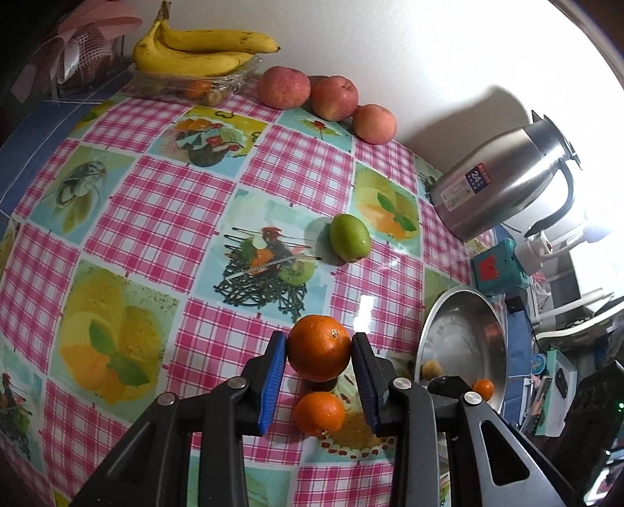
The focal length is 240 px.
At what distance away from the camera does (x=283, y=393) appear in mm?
181

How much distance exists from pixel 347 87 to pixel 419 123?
0.155 metres

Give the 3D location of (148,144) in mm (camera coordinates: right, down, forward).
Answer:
(-193, -150, 194)

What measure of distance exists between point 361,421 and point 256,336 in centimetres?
13.0

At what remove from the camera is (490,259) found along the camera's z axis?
0.318 meters

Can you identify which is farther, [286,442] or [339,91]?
[339,91]

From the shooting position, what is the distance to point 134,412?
0.124m

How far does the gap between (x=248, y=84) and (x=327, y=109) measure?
0.137 meters

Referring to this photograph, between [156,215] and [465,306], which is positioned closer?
[156,215]

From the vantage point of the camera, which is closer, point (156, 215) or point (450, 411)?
point (450, 411)

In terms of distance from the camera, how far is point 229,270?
0.197m

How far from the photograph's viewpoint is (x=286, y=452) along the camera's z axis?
162mm

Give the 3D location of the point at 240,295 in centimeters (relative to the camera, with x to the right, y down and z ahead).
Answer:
(-6.4, 1.7, 19.4)

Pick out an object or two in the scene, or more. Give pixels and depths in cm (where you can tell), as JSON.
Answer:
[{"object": "steel jug", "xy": [503, 178], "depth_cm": 24.4}, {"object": "orange", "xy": [319, 353], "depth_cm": 11.0}, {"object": "clear plastic tray", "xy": [195, 84]}, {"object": "checked tablecloth", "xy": [164, 218], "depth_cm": 18.5}, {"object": "green apple", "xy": [350, 237], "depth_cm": 22.0}]

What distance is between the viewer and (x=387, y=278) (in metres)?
0.264

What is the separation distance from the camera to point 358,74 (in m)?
0.287

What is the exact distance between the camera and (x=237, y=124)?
25.1 centimetres
